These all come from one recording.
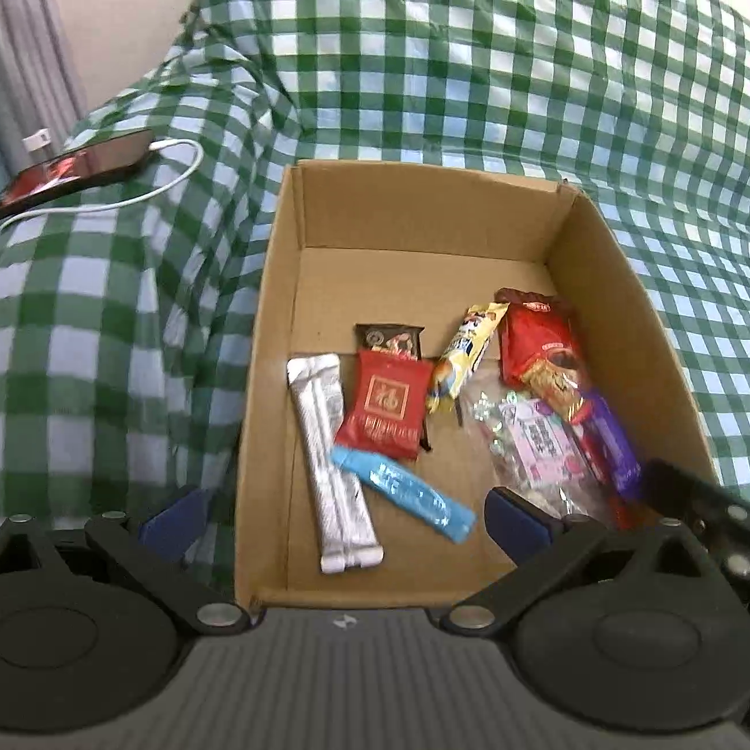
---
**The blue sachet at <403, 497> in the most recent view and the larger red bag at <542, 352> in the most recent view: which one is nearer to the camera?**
The blue sachet is closest.

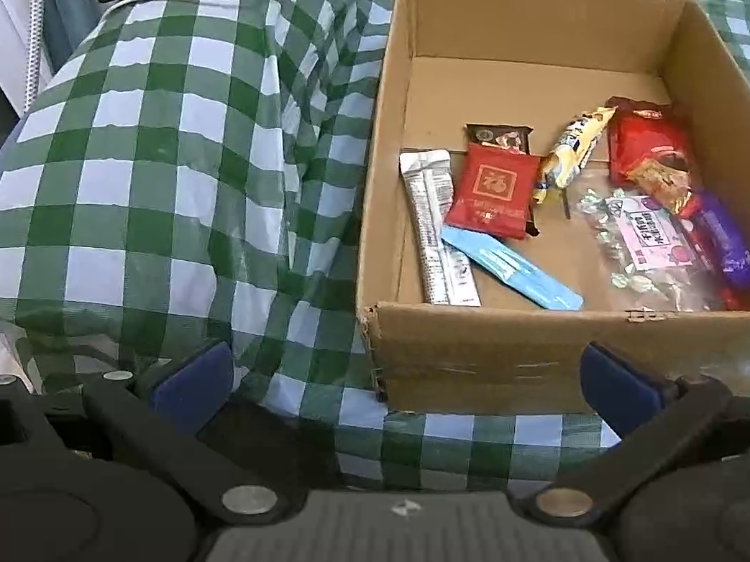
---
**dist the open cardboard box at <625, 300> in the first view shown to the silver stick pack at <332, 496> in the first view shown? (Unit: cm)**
They're about 27.8 centimeters apart.

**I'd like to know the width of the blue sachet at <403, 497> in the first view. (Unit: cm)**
Roughly 2.5 centimeters.

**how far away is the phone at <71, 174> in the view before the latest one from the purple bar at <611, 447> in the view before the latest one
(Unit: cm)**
Looks like 48.4 centimeters.

